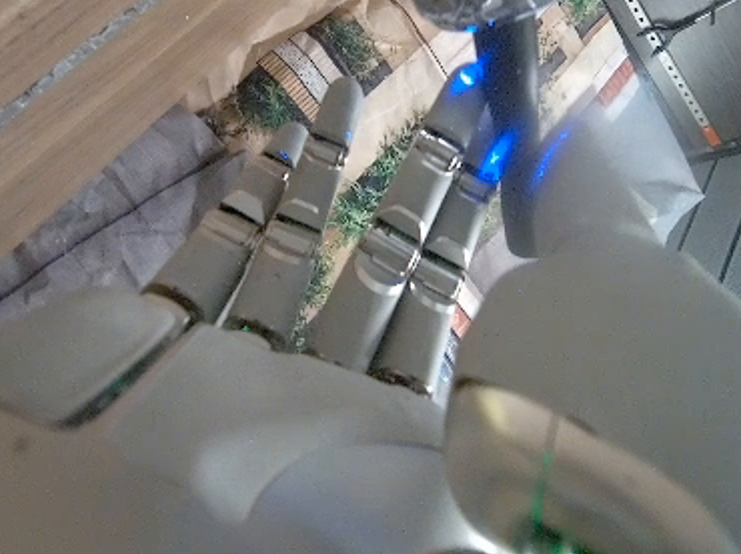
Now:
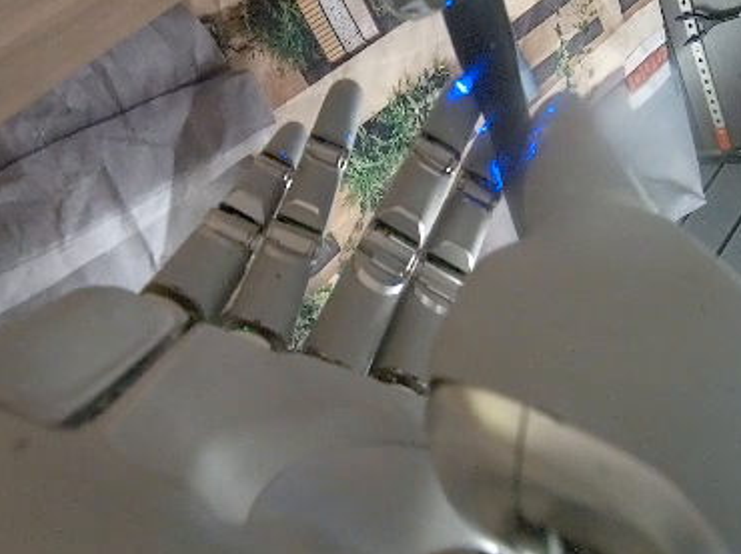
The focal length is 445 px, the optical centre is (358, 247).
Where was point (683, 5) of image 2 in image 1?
[641, 21]
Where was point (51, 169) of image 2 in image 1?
[74, 271]
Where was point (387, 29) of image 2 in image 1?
[366, 91]
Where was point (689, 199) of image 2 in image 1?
[687, 195]
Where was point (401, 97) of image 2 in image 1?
[388, 149]
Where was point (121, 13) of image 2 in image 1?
[126, 120]
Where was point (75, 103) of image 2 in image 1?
[91, 207]
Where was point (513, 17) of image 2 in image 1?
hidden
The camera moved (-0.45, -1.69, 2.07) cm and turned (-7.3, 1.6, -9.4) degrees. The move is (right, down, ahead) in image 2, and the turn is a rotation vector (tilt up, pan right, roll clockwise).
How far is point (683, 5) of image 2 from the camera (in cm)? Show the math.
In image 1: (641, 21)
Lens distortion: small, but non-square pixels can throw off triangulation
Depth by eye ≈ 180.4 cm
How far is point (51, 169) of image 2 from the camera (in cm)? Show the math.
In image 1: (74, 271)
Lens distortion: small
Without the rotation = (74, 271) rotated by (7.3, -1.6, 9.4) degrees = (58, 165)
Disparity in x = 58 - 51 = 7 px, too small to triangulate
Depth by eye ≈ 47.5 cm
